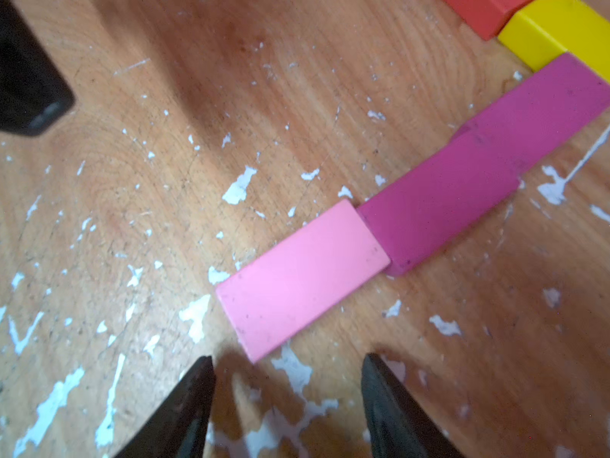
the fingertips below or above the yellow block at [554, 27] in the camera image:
Below.
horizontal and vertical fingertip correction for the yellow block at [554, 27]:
Right 12 cm and up 11 cm.
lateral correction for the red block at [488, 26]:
Right.
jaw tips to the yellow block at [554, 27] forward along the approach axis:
8 cm.
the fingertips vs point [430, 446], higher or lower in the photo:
Higher.
